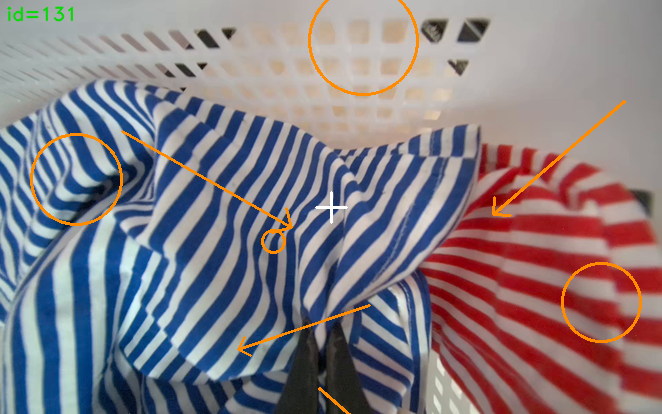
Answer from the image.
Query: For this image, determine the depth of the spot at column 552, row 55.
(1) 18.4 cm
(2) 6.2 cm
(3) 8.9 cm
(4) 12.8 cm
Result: (2) 6.2 cm
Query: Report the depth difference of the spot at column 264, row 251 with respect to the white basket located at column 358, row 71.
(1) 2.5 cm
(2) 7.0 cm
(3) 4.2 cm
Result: (1) 2.5 cm
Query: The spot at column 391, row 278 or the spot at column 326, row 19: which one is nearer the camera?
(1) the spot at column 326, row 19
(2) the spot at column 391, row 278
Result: (1) the spot at column 326, row 19
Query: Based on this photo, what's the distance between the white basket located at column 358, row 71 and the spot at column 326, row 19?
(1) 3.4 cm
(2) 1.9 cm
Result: (2) 1.9 cm
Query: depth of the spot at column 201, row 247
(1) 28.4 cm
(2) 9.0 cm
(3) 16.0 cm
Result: (2) 9.0 cm
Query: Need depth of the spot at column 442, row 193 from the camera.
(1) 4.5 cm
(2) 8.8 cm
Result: (2) 8.8 cm
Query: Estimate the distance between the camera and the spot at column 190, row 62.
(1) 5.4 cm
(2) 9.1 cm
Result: (2) 9.1 cm
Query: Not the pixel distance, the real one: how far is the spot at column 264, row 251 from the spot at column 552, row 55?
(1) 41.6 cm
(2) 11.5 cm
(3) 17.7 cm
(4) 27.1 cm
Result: (2) 11.5 cm
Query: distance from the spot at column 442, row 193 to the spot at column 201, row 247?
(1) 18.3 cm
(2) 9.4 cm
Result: (2) 9.4 cm
